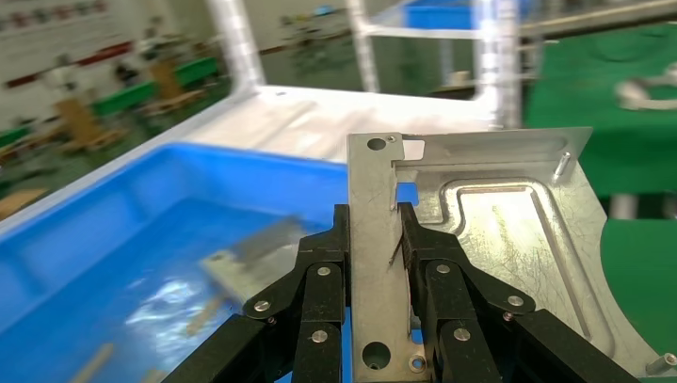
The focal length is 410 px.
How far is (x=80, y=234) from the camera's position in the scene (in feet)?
1.351

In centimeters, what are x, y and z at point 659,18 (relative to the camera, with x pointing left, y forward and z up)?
(-179.3, 228.0, 96.7)

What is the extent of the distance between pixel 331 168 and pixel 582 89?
1274mm

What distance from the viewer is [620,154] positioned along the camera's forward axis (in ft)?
3.630

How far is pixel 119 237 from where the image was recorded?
1.466 ft

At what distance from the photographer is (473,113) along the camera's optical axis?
641 millimetres

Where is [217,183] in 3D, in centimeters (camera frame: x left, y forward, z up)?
(14.3, 48.9, 1.0)

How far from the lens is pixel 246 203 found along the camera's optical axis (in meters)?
0.479

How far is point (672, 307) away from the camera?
54.4 cm

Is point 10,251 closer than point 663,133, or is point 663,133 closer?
point 10,251

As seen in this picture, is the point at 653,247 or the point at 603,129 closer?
the point at 653,247

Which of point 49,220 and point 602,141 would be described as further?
point 602,141

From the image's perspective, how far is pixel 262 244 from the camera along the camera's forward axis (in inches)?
16.06

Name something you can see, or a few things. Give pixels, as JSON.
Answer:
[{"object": "ribbed plate", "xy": [510, 233]}]

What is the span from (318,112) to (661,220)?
25.25 inches

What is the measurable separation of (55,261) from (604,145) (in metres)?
1.237

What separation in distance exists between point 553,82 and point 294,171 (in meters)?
1.368

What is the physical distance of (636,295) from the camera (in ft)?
1.883
